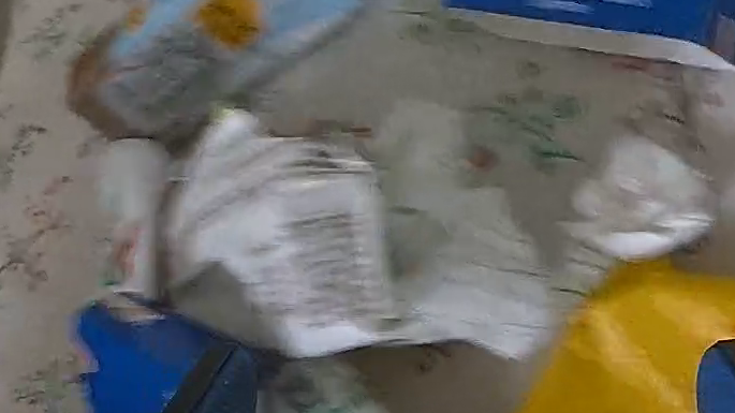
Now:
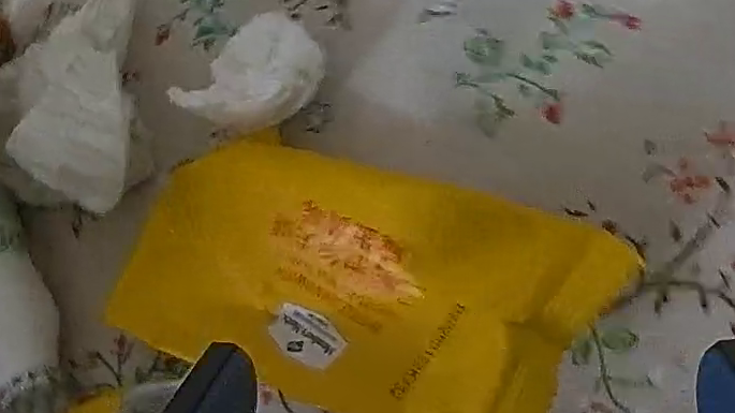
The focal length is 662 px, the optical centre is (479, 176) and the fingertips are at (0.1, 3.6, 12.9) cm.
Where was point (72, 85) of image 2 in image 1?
[470, 225]
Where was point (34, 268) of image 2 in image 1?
out of view
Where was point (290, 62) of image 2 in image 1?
[681, 190]
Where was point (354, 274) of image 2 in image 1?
out of view
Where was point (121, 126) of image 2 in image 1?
[535, 266]
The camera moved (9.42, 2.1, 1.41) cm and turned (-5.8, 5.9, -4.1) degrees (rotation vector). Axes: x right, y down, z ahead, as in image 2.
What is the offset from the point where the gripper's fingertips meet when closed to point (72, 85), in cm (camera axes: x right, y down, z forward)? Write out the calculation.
Same point in image 1: (470, 225)
Lens distortion: too large to triangulate
Depth by eye ~ 17.8 cm
Right of the camera ~ -12.8 cm
Down from the camera ~ -2.9 cm
Offset = (right, down, depth) - fingertips = (-12.8, -2.9, 17.8) - (0.1, 3.6, 12.9) = (-12.9, -6.5, 4.9) cm
Would the fingertips close on that exact spot? no
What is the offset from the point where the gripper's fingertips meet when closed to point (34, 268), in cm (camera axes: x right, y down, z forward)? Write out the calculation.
Same point in image 1: out of view, so can't triangulate
Depth by eye ~ 17.7 cm
Right of the camera ~ -14.4 cm
Down from the camera ~ 3.0 cm
Offset = (right, down, depth) - fingertips = (-14.4, 3.0, 17.7) - (0.1, 3.6, 12.9) = (-14.5, -0.6, 4.8) cm
Would the fingertips close on that exact spot? no
